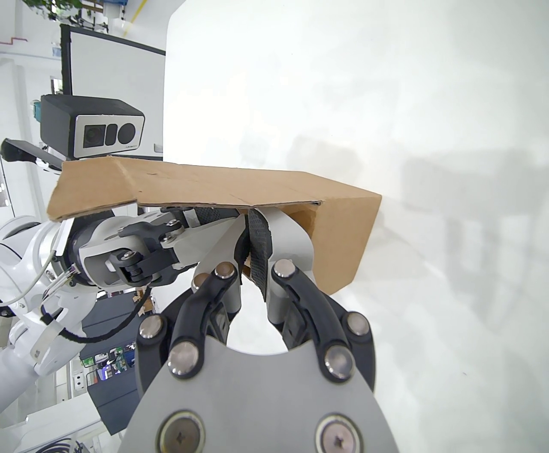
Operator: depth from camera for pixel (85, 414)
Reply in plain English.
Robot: Somewhere near 145.4 in.
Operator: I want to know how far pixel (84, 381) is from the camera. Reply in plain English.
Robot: About 155.4 in from the camera.
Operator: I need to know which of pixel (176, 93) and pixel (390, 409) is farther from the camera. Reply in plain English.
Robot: I think pixel (176, 93).
